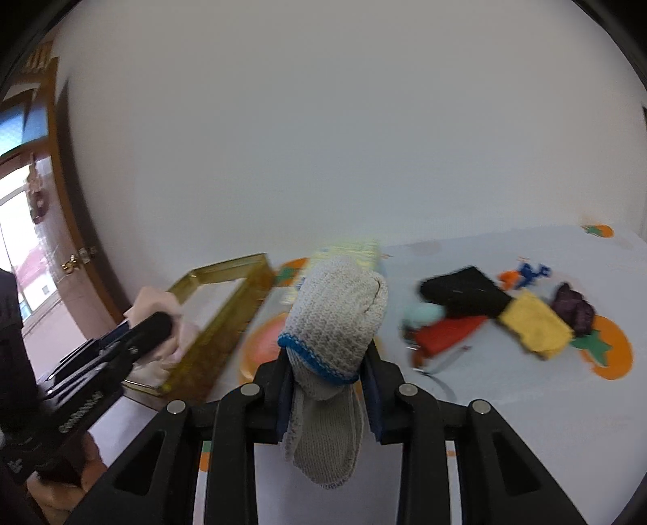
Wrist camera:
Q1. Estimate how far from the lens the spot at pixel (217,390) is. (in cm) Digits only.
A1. 22.4

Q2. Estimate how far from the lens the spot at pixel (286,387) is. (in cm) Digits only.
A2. 8.5

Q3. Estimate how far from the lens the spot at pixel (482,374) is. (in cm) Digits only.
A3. 16.3

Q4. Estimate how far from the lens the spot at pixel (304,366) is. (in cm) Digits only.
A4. 9.6

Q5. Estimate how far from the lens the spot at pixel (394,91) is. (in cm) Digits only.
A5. 27.4

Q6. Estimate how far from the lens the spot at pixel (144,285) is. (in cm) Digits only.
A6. 66.6

